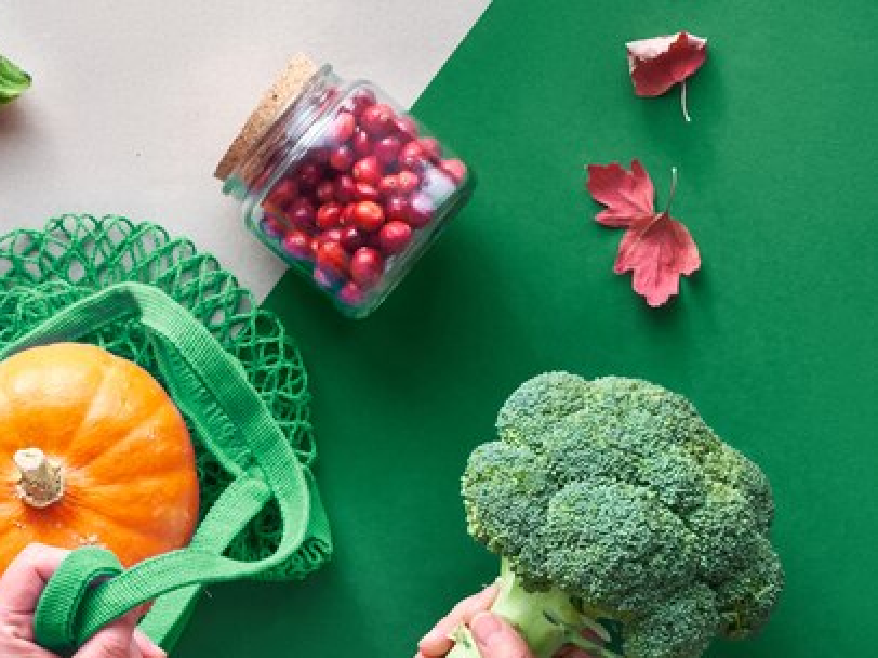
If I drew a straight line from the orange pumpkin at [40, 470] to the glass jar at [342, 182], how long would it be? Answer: 0.27 m
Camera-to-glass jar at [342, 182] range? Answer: 1.24 m
